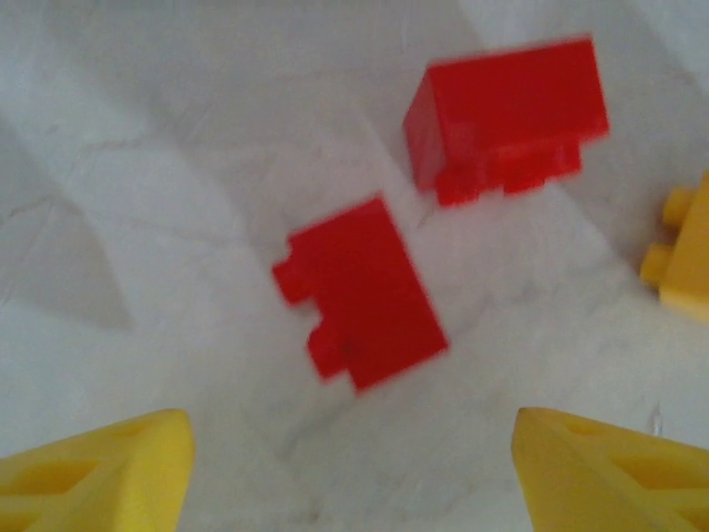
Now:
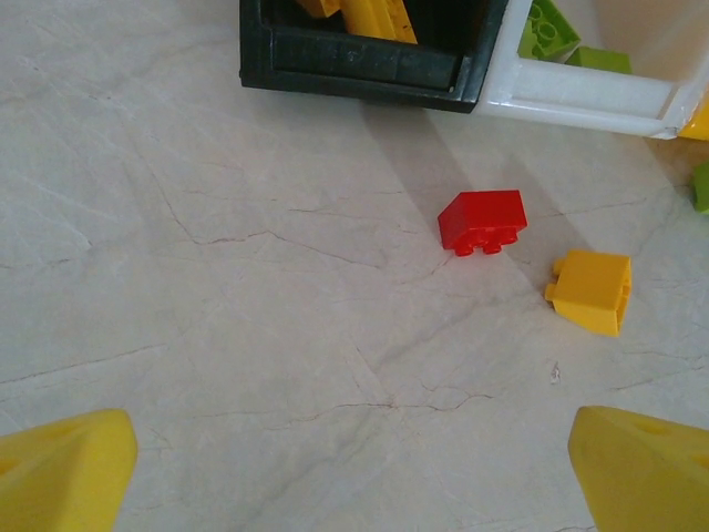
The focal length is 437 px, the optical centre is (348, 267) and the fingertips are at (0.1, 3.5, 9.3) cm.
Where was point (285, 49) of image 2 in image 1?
out of view
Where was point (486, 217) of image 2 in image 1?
[504, 122]
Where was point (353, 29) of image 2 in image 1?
out of view
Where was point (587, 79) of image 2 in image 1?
out of view
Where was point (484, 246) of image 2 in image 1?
[504, 182]
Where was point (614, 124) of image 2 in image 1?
out of view
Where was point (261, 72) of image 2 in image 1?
out of view
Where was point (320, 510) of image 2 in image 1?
out of view
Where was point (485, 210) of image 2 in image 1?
[502, 102]
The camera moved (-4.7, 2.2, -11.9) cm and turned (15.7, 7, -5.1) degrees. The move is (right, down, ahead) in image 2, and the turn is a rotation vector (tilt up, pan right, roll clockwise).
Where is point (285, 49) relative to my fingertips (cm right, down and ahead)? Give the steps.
Match in image 1: out of view, so can't triangulate
Depth by eye ≈ 20.4 cm
Right of the camera = (x − centre x) × depth ÷ focal length = (285 − 348) × 20.4 ÷ 437 = -2.9 cm
Down from the camera = (y − centre y) × depth ÷ focal length = (49 − 267) × 20.4 ÷ 437 = -10.2 cm
Offset = (right, down, depth) − fingertips = (-2.9, -10.2, 20.4) − (0.1, 3.5, 9.3) = (-3.0, -13.7, 11.1) cm
Between the fingers? no
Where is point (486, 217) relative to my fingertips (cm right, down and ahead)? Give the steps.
Match in image 1: (504, 122)
Lens distortion: small
Corrected for the turn = (504, 122) rotated by (-15.7, -7, 5.1) degrees = (446, 260)
Disparity in y = 260 − 217 = 43 px
Pixels from centre = 260 − 267 = -7 px
Depth = (focal length × move down − pixels from centre × move ahead) ÷ disparity = (437 × 2.2 − (-7) × (-11.9)) ÷ 43 = (961.4 − 83.3) ÷ 43 = 878.1 ÷ 43 = 20.4 cm
Right of the camera = (x − centre x) × depth ÷ focal length = (486 − 348) × 20.4 ÷ 437 = 6.4 cm
Down from the camera = (y − centre y) × depth ÷ focal length = (217 − 267) × 20.4 ÷ 437 = -2.3 cm
Offset = (right, down, depth) − fingertips = (6.4, -2.3, 20.4) − (0.1, 3.5, 9.3) = (6.3, -5.8, 11.1) cm
Between the fingers? no
